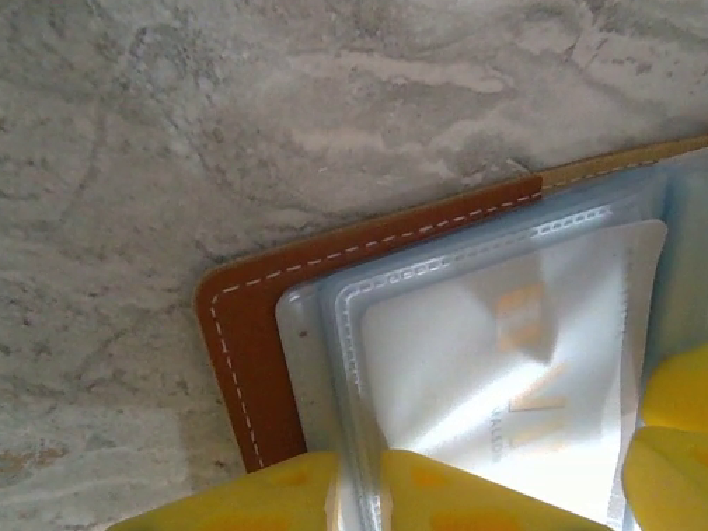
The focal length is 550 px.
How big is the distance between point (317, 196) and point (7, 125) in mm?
38

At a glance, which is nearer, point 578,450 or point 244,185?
point 244,185

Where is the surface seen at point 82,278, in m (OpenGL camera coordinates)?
(-0.035, -0.002, -0.071)

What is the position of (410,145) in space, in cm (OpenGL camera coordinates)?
(0.8, 1.8, -8.1)

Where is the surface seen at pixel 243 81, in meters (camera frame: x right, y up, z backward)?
(-0.014, 0.023, -0.068)

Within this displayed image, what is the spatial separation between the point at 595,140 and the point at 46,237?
0.09 metres

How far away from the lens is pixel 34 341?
0.07 m

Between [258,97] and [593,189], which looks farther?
[593,189]

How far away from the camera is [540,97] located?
0.282ft

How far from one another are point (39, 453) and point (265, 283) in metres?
0.04

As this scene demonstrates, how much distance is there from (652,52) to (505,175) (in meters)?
0.03

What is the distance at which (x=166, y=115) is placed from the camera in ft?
0.22

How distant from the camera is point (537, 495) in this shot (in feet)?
0.36

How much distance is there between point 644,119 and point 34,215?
0.316 feet

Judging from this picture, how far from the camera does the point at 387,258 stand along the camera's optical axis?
0.273 ft

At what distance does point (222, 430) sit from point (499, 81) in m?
0.07

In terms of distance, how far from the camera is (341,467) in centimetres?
9.2

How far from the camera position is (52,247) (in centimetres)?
6.8

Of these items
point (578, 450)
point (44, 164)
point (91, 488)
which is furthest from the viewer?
point (578, 450)

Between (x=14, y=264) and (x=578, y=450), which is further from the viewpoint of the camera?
(x=578, y=450)

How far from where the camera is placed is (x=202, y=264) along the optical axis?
0.251 feet

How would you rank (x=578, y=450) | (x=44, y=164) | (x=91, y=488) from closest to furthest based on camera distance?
(x=44, y=164) < (x=91, y=488) < (x=578, y=450)

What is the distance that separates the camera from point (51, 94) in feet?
0.20
